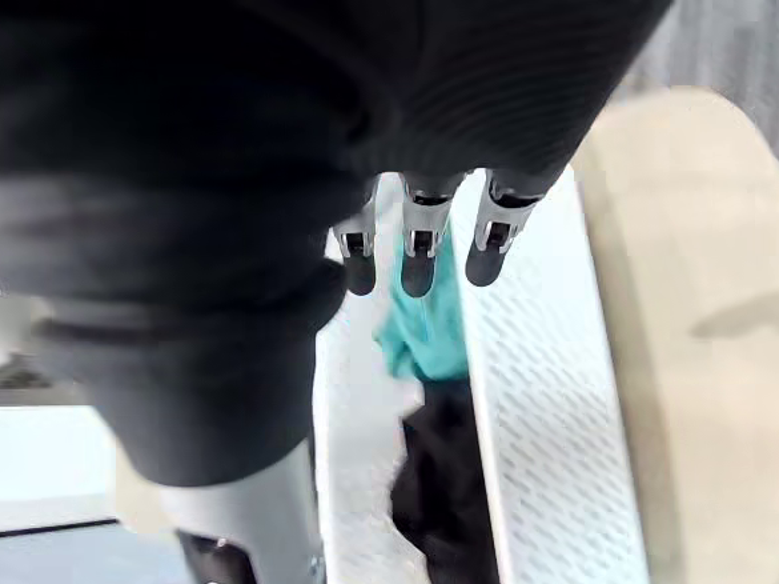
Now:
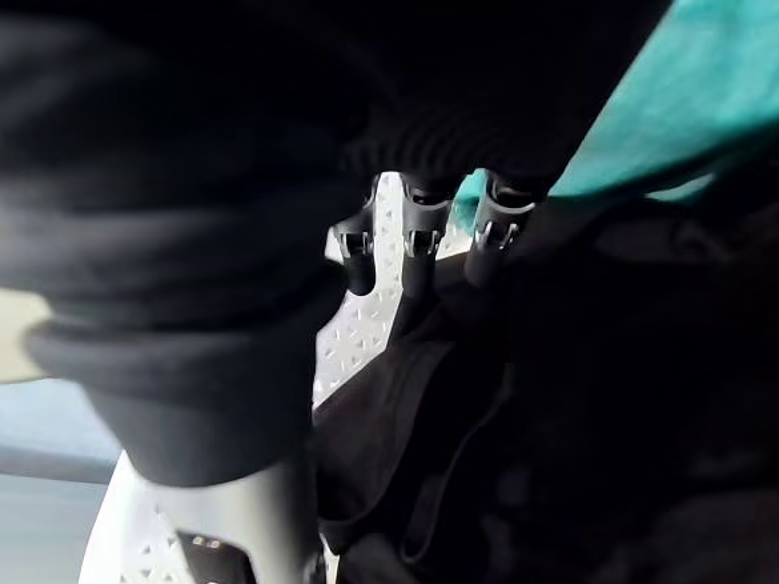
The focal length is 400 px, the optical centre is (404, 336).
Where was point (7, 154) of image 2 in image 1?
on the gripper
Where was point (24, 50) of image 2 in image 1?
on the gripper
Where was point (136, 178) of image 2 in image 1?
on the gripper
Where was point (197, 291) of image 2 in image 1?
on the gripper
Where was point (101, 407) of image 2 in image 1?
on the gripper
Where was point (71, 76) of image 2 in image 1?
on the gripper
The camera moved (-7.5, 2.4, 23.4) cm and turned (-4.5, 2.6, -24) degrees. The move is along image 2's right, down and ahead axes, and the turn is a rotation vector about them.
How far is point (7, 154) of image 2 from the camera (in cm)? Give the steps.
Same point in image 1: it moves with the camera, so can't triangulate
Depth by eye: about 3.8 cm
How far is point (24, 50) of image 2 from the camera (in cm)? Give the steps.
Same point in image 1: it moves with the camera, so can't triangulate
Depth by eye: about 3.3 cm
